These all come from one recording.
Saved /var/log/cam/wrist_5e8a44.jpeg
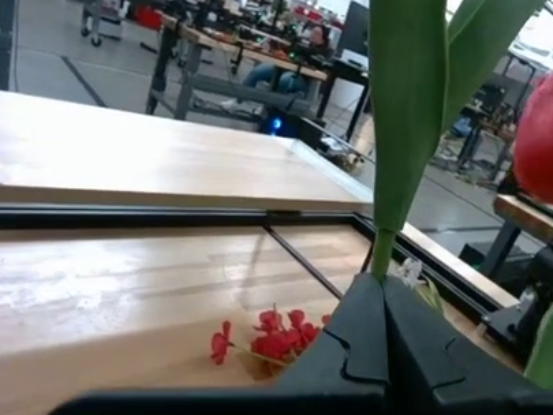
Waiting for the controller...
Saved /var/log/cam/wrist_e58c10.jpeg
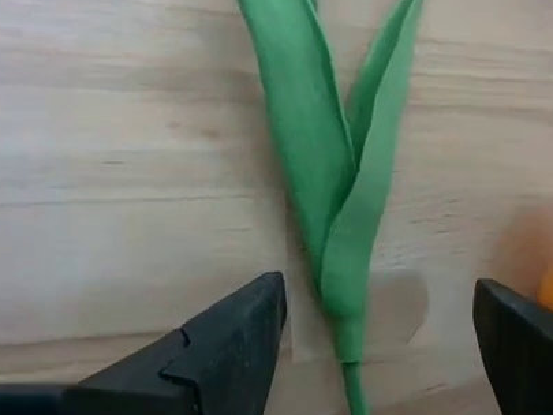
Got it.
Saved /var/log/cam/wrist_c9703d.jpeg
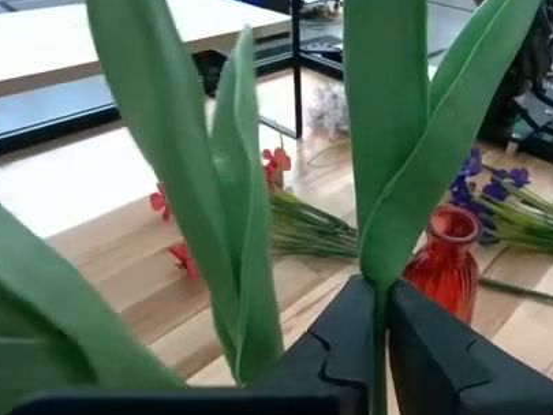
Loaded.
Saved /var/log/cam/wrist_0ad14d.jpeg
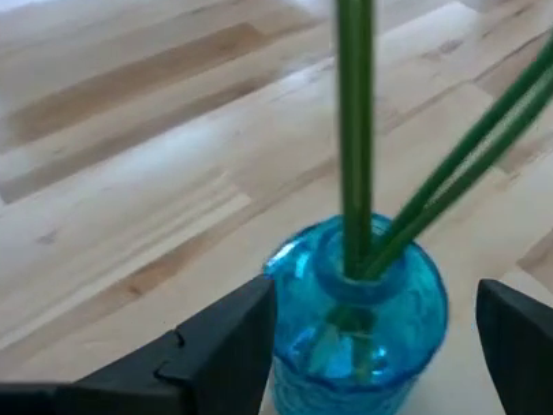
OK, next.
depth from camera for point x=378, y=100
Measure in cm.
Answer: Approximately 33.6cm.
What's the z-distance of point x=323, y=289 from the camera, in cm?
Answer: Approximately 12.9cm.
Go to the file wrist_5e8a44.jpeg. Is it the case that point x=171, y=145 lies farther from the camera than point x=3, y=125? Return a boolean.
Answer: True
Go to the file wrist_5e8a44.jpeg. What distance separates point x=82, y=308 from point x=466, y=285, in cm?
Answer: Approximately 54.3cm.
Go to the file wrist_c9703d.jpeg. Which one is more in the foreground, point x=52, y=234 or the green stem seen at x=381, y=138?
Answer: The green stem seen at x=381, y=138.
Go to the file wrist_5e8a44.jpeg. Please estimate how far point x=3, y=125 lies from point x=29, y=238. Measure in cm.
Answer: Approximately 17.0cm.
